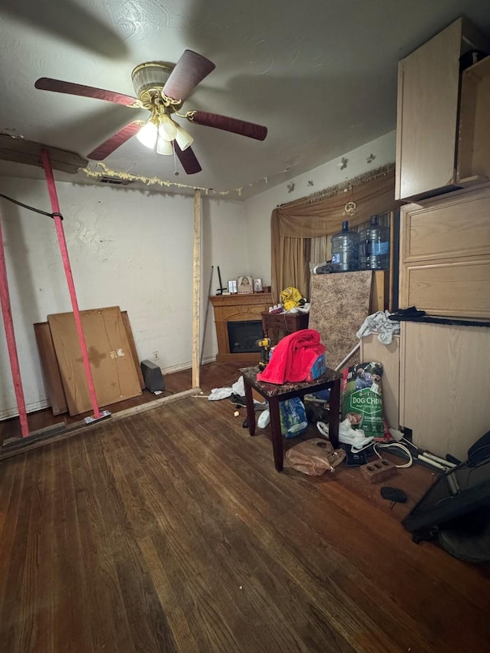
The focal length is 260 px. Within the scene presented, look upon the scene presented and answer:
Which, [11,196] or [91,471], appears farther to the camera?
[11,196]

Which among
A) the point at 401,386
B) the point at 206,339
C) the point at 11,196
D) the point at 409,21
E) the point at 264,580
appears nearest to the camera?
the point at 264,580

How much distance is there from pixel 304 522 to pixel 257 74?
2.69 meters

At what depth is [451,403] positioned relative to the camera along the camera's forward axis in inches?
65.5

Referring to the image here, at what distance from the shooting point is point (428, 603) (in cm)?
101

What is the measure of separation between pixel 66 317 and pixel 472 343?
3.85 m

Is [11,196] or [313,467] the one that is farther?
[11,196]

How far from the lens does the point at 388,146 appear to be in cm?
249

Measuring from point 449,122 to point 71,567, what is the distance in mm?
3043

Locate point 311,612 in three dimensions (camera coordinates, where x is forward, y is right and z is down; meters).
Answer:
(1.02, 0.26, 1.13)

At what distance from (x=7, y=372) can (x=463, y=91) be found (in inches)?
177

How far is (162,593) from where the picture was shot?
44.9 inches

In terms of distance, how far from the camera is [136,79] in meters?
1.62

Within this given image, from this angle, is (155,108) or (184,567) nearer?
(184,567)

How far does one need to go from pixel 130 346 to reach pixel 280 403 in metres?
2.32

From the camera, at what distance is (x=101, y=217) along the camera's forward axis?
3355 millimetres

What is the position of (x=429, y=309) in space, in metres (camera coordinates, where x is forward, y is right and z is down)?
(1.76, 1.25, -0.11)

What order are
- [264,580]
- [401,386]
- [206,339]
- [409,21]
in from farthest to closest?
1. [206,339]
2. [401,386]
3. [409,21]
4. [264,580]

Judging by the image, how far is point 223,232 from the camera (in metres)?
4.32

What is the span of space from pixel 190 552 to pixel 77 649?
0.49 m

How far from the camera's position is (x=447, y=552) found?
1184 mm

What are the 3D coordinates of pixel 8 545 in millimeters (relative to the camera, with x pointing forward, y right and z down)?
(1451, -1296, 1206)

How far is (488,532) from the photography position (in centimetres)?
118
